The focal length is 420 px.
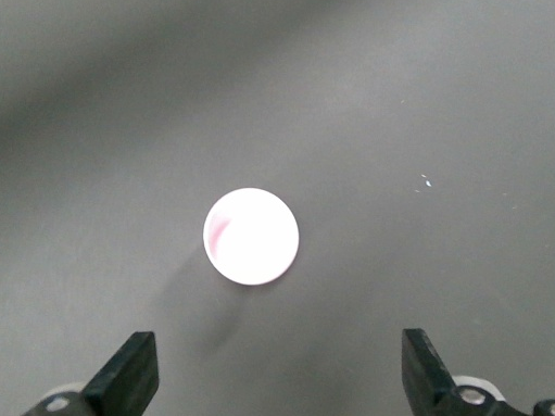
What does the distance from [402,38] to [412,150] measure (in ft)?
0.49

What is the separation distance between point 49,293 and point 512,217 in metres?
0.51

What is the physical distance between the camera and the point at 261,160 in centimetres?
44.1

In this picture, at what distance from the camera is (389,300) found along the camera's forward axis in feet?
1.46

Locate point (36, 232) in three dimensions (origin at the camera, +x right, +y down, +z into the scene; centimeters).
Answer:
(-20.8, 2.1, 37.9)

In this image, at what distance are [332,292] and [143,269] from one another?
18.5 centimetres

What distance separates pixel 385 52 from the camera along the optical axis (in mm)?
505

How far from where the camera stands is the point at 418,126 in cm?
49.7

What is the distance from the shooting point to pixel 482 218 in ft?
1.62

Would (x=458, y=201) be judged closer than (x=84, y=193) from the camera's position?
No

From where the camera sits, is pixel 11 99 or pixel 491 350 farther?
pixel 491 350

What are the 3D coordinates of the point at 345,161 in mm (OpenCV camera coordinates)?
(77, -52, 465)

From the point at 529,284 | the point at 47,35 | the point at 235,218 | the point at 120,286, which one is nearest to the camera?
the point at 235,218

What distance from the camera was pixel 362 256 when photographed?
448mm

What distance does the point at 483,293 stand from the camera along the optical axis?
474 millimetres

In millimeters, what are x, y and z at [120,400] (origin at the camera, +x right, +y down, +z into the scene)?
(-45, 56, 126)

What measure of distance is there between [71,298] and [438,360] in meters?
0.34

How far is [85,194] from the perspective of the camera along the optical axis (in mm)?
394

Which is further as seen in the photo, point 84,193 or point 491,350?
point 491,350

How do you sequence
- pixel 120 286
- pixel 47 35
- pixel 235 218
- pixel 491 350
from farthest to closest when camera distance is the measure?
pixel 491 350
pixel 47 35
pixel 120 286
pixel 235 218

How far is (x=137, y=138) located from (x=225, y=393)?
0.25 m

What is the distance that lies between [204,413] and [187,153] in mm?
242

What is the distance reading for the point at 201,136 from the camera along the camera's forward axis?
43.1cm
